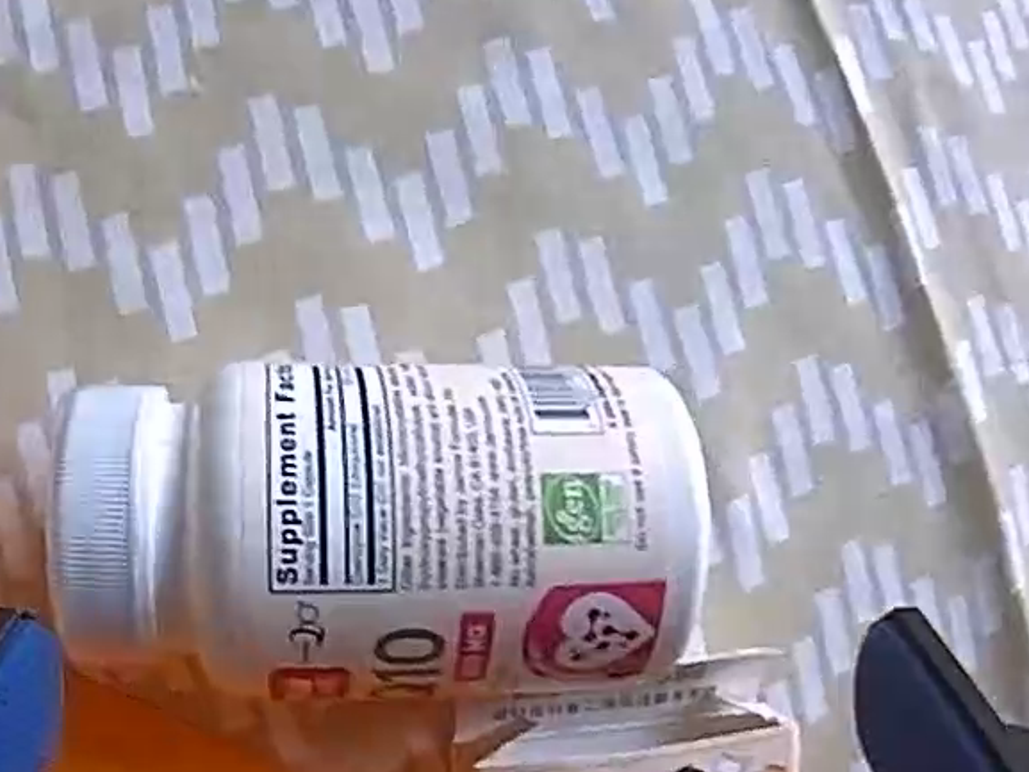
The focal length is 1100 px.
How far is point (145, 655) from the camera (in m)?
0.132
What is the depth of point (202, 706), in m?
0.166
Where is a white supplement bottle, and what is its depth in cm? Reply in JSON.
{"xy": [311, 530], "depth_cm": 12.7}
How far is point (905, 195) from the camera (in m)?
0.198
